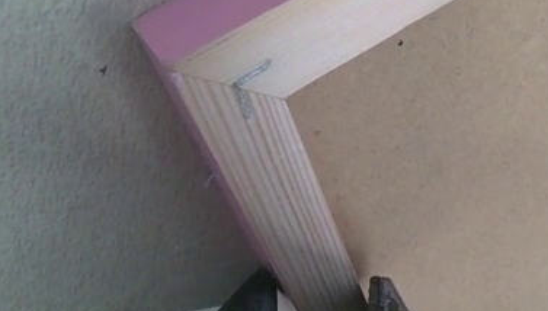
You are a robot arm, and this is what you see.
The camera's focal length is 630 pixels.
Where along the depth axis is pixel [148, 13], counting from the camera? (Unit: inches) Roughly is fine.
4 inches
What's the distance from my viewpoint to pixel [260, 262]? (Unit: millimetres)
142 millimetres
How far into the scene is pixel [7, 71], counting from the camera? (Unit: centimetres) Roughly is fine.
10 centimetres
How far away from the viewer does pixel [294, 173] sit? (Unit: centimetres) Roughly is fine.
13 centimetres
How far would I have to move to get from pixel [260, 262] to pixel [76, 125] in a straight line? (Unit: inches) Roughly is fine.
2 inches
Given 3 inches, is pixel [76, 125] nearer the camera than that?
No
